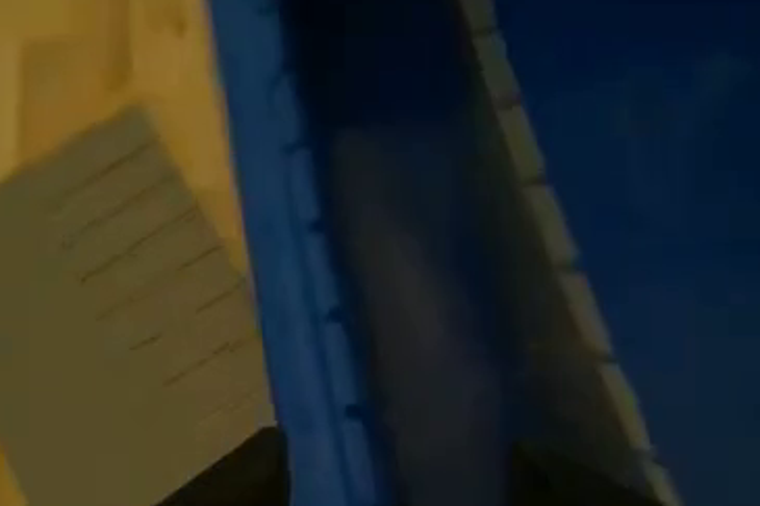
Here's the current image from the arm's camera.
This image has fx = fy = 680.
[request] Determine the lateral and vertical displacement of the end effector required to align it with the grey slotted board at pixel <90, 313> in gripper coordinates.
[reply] 17.3 cm left, 7.9 cm down.
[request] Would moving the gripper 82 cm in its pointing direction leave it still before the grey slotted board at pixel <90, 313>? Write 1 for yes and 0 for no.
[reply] 0
